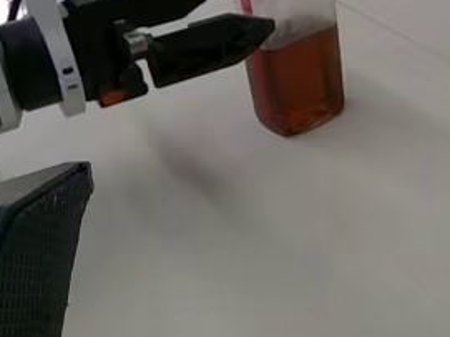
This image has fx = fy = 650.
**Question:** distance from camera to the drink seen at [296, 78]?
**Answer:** 40.0cm.

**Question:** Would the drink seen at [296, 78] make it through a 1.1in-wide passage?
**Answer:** No.

